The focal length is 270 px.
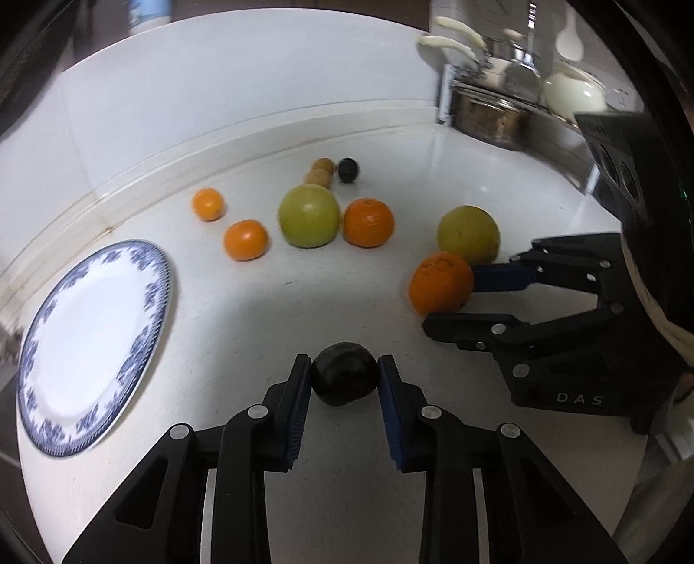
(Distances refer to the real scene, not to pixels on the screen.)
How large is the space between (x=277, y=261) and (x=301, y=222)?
0.035 metres

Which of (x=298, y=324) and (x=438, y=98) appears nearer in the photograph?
(x=298, y=324)

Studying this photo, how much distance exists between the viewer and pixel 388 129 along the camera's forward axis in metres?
0.451

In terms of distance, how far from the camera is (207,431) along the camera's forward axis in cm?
7.1

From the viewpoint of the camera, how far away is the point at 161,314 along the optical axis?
0.474 feet

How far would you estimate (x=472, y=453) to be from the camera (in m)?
0.062

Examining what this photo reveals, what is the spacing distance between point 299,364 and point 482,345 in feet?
0.278

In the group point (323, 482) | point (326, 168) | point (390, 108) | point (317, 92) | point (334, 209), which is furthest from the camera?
point (390, 108)

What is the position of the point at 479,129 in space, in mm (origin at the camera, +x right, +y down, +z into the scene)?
(300, -364, 448)

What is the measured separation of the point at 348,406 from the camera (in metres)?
0.126

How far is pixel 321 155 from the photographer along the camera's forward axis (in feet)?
1.126

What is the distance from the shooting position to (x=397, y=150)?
363 mm

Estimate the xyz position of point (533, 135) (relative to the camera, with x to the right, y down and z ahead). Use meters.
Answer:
(0.522, -0.438, 0.494)

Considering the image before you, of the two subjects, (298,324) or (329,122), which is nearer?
(298,324)

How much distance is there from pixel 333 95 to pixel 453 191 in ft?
0.897

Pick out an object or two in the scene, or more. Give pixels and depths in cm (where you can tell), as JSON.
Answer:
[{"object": "blue-rimmed white plate", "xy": [87, 339]}, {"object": "dark round fruit", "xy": [345, 380], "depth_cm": 10.7}]

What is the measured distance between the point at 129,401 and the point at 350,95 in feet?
1.683

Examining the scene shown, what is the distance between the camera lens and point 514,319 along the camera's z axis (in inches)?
4.09
